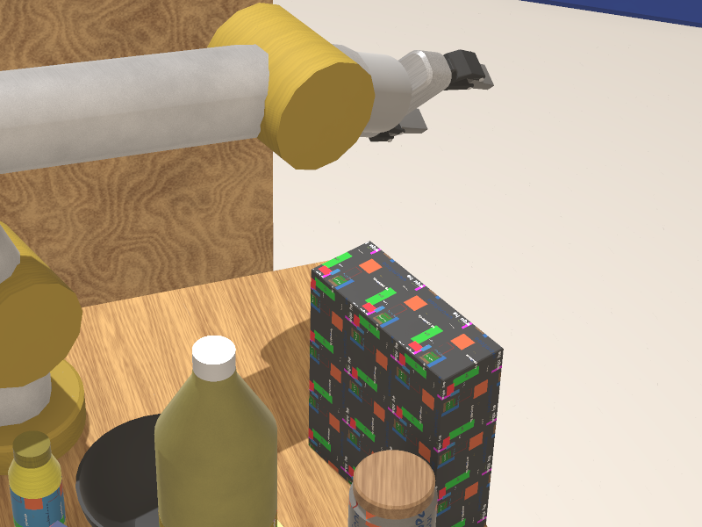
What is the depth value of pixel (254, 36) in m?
1.65 m.
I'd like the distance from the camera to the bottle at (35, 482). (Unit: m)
1.57 m.
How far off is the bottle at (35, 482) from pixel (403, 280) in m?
0.34 m.
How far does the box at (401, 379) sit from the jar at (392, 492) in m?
0.09 m.
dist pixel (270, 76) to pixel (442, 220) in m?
1.43 m.
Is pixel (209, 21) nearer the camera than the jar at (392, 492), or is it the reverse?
The jar at (392, 492).
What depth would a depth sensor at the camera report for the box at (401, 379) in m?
1.55 m.
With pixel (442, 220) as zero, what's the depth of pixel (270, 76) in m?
-1.41 m.
